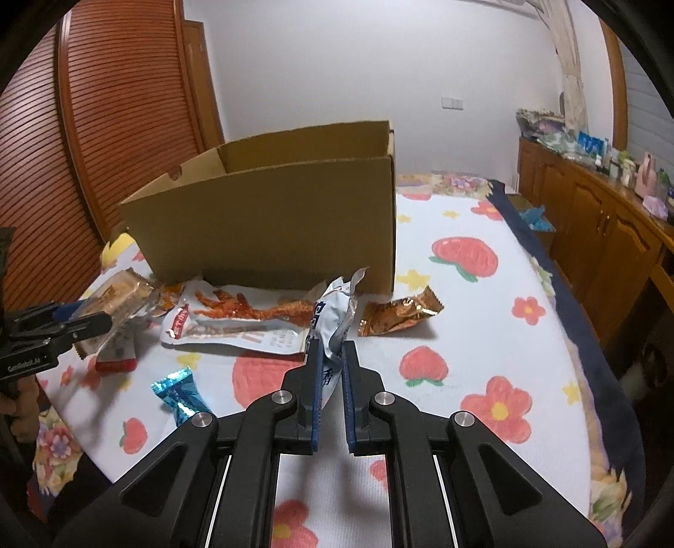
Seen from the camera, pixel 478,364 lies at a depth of 15.8 centimetres.
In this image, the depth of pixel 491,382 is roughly 14.5 centimetres.
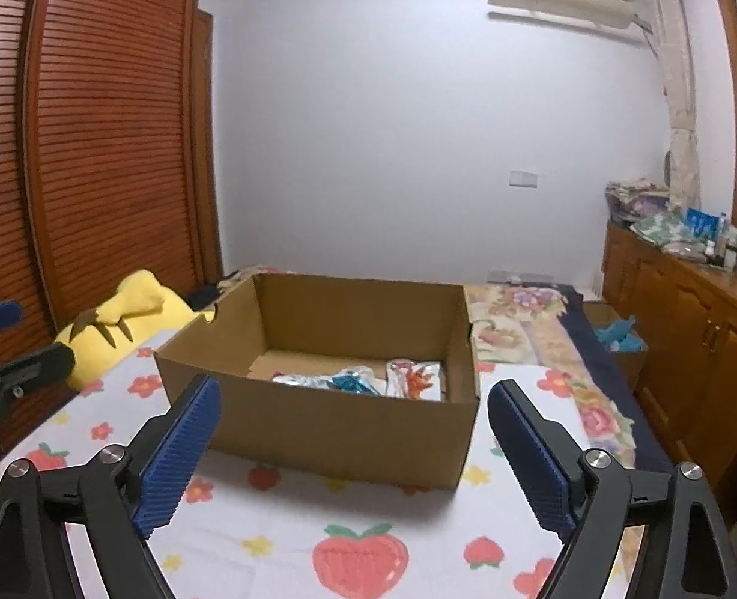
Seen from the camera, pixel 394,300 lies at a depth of 50.0 centimetres.
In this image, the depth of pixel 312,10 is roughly 172.0 centimetres.
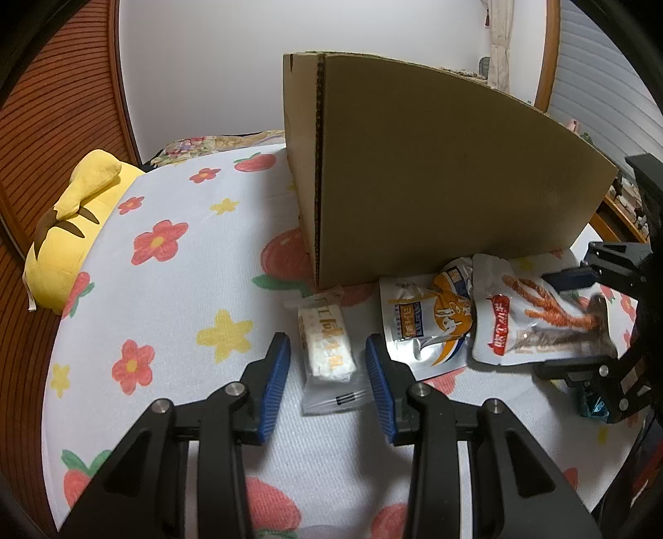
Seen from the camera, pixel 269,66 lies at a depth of 131.6 centimetres.
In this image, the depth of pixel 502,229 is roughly 13.8 centimetres.
